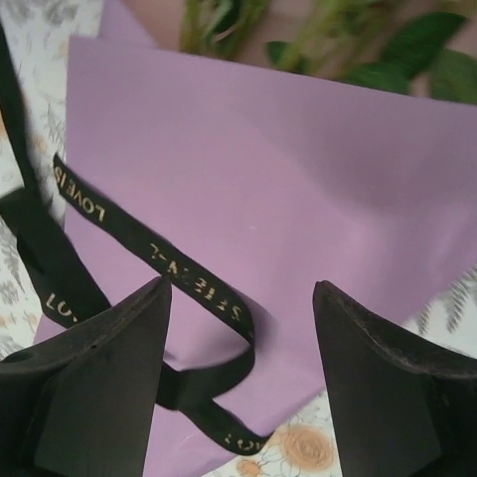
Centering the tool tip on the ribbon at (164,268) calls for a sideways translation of 5.2 centimetres to the left.
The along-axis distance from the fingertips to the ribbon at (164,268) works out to 7.0 centimetres.
